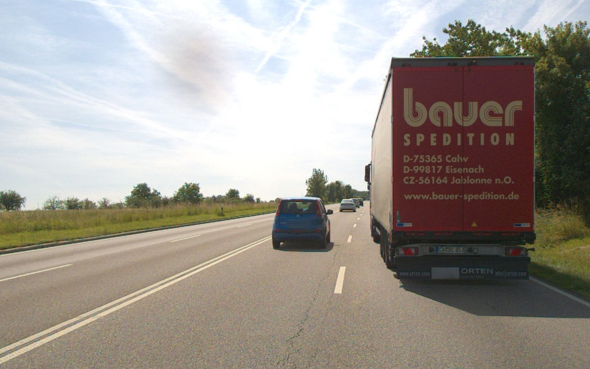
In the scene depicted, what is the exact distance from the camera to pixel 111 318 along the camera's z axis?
321 inches

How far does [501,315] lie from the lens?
8336 mm

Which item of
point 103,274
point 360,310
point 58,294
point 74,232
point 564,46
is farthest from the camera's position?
point 74,232

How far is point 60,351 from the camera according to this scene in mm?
6454

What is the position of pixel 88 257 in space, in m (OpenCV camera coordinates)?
(-5.64, 1.88, 17.32)

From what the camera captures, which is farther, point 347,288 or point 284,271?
point 284,271

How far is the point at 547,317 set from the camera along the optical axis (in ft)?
26.9

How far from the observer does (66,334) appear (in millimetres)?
7248

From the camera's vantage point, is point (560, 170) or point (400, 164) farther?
point (560, 170)

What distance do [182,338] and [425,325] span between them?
2.94 m

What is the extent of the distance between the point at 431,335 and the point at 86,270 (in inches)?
363

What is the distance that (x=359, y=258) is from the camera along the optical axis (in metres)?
16.1

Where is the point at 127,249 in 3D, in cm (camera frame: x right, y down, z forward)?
(-518, 193, 1966)

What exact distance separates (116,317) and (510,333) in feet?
16.1

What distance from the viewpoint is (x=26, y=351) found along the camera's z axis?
20.9 feet

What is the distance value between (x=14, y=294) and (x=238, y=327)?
4962mm

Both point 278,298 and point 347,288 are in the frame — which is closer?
point 278,298

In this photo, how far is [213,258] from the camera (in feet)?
54.0

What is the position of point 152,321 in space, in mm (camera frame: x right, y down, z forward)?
(-1801, 1652, 8021)

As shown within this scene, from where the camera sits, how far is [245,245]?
68.7 feet

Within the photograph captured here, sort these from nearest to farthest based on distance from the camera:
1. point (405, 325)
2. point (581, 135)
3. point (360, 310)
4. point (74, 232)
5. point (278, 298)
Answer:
point (405, 325), point (360, 310), point (278, 298), point (581, 135), point (74, 232)

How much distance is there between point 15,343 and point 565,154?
63.2 ft

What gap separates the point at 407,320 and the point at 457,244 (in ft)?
17.6
